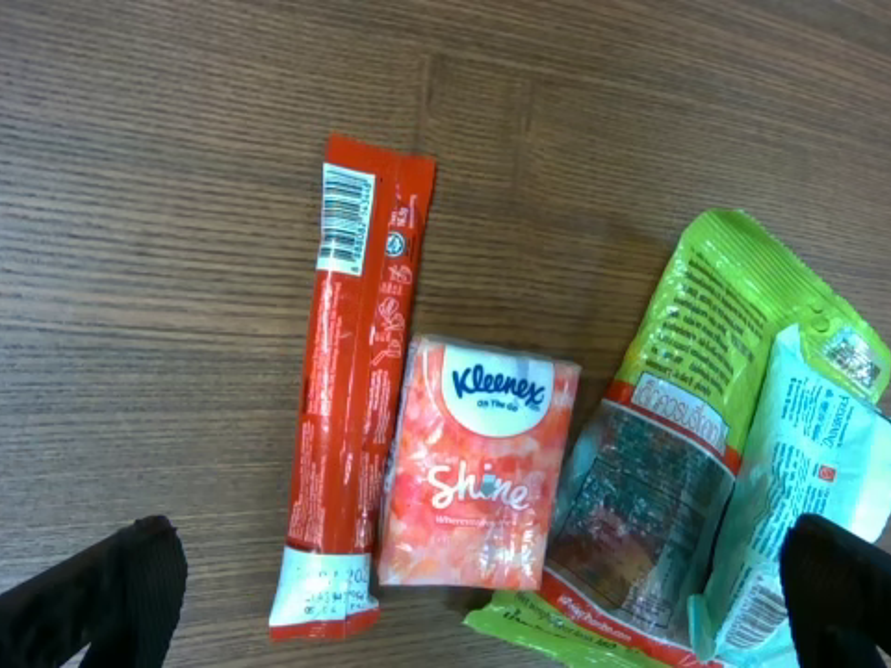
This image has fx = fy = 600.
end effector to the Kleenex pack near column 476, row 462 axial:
0.075 m
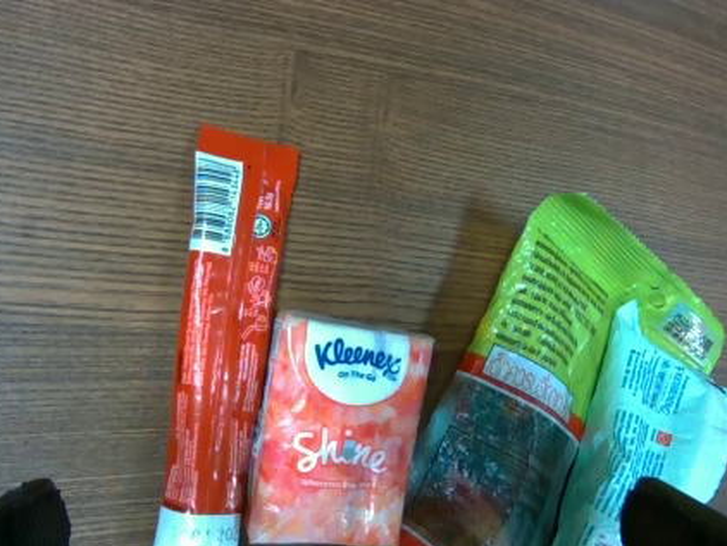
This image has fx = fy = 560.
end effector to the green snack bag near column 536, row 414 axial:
0.101 m
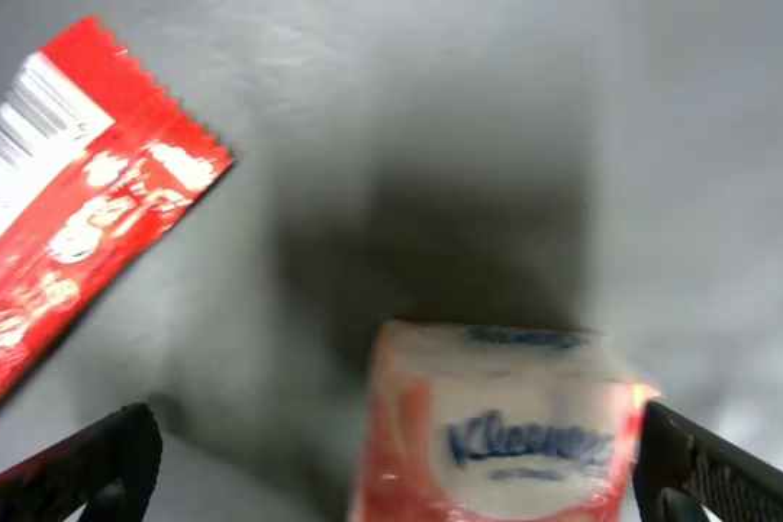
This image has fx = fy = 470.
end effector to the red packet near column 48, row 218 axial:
0.008 m
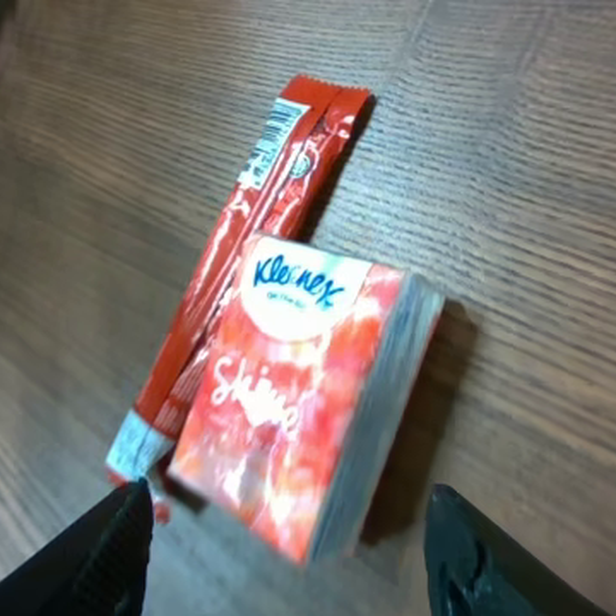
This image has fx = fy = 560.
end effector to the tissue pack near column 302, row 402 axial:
0.040 m
